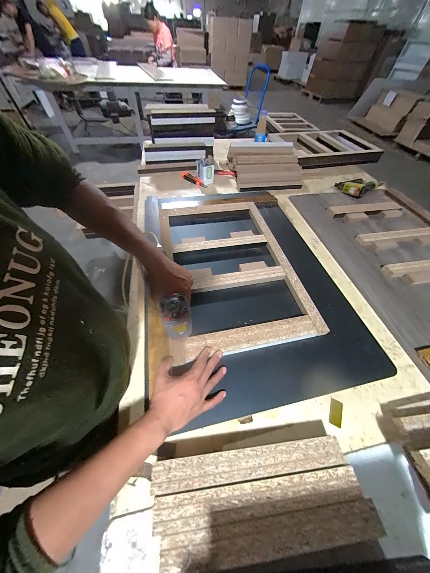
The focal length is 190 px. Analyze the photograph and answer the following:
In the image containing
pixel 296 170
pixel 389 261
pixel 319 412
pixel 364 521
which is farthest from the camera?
pixel 296 170

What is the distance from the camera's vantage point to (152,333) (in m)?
0.442

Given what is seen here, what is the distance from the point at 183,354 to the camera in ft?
1.341

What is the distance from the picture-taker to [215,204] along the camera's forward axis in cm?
76.3

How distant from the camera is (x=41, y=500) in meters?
0.209

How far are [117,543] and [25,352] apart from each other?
0.337 metres

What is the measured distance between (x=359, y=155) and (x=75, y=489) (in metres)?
1.742

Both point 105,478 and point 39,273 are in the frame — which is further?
point 105,478

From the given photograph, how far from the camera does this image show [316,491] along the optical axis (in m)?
0.288

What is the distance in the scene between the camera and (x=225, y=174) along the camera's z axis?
96.9 centimetres

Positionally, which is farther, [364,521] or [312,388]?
[312,388]

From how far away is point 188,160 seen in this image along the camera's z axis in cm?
99.6

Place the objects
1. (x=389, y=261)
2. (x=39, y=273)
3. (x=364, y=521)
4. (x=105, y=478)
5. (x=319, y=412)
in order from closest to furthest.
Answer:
(x=39, y=273)
(x=105, y=478)
(x=364, y=521)
(x=319, y=412)
(x=389, y=261)

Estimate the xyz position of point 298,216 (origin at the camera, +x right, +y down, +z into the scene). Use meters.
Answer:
(0.356, -0.296, 0.807)

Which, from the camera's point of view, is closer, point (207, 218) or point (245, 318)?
point (245, 318)

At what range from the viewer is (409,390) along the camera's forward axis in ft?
1.375

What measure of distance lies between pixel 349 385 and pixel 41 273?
0.557 m

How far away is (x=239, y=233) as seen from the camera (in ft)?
2.172

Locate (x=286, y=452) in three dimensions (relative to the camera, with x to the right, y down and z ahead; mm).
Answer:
(118, 275, 316)

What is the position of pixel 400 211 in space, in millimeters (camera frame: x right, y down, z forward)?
(783, -317, 803)

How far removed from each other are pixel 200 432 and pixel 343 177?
1336 mm

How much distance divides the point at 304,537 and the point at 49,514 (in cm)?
32.2

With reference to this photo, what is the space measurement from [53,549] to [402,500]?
0.499m
